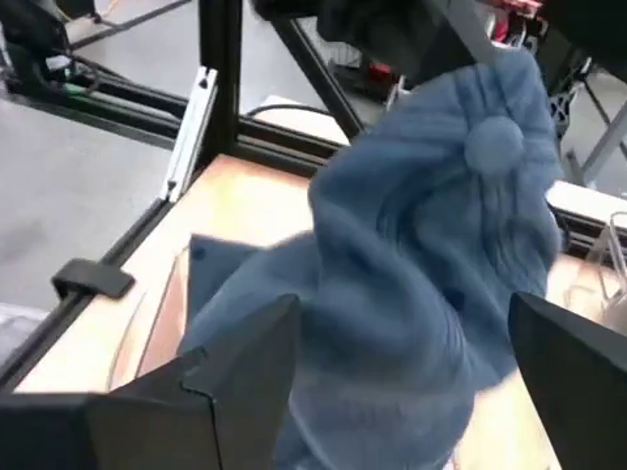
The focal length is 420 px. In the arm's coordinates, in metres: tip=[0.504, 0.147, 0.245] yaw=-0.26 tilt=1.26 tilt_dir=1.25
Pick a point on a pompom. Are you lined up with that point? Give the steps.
Pompom: pixel (497, 137)
Where the gripper would land if lowered vertically: (400, 313)
Gap right in the picture: about 0.019 m
Gap up in the picture: about 0.032 m
Picture right, in the arm's axes = (cos(yaw), sin(yaw)) = (cos(-0.26), sin(-0.26)) = (0.966, -0.257)
Picture up, in the arm's axes = (-sin(yaw), cos(yaw)) = (0.257, 0.966)
Move = gap right * picture right + gap up * picture up = 0.019 * (0.966, -0.257) + 0.032 * (0.257, 0.966) = (0.027, 0.026) m
Goal = tip + move = (0.504, 0.147) + (0.027, 0.026) = (0.531, 0.173) m
Distance to move = sqrt(0.027^2 + 0.026^2) = 0.037 m
Lined up (within 0.02 m)? 0.037 >= 0.02, so no
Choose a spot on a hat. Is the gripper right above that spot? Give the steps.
Hat: pixel (438, 263)
Where the gripper would land if lowered vertically: (400, 313)
Gap right in the picture: about 0.011 m
Gap up in the picture: about 0.016 m
Picture right, in the arm's axes = (cos(yaw), sin(yaw)) = (cos(-0.26), sin(-0.26)) = (0.966, -0.257)
Picture up, in the arm's axes = (-sin(yaw), cos(yaw)) = (0.257, 0.966)
Move = gap right * picture right + gap up * picture up = 0.011 * (0.966, -0.257) + 0.016 * (0.257, 0.966) = (0.015, 0.013) m
Goal = tip + move = (0.504, 0.147) + (0.015, 0.013) = (0.519, 0.160) m
Distance to move = sqrt(0.015^2 + 0.013^2) = 0.01985 m
Lined up (within 0.02 m)? 0.01985 < 0.02, so yes
